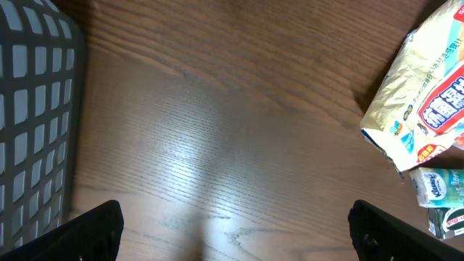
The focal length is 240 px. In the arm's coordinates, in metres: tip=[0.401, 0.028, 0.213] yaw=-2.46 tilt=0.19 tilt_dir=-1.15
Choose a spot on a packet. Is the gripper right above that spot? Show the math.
Packet: pixel (437, 182)
Where the gripper would land: (224, 111)
Gap right in the image ~ 0.287 m
Gap up in the image ~ -0.091 m
Image right, in the arm's axes = (cos(yaw), sin(yaw)) = (cos(-2.46), sin(-2.46)) = (-0.777, -0.630)
Image up, in the arm's axes = (-sin(yaw), cos(yaw)) = (0.630, -0.777)
Move = gap right * image right + gap up * image up = 0.287 * (-0.777, -0.630) + (-0.091) * (0.630, -0.777) = (-0.280, -0.110) m
New position = tip + move = (0.401, 0.028) + (-0.280, -0.110) = (0.121, -0.082) m
Distance to move = sqrt((-0.280)**2 + (-0.110)**2) = 0.301 m
Lined up (within 0.02 m)? 0.301 >= 0.02, so no
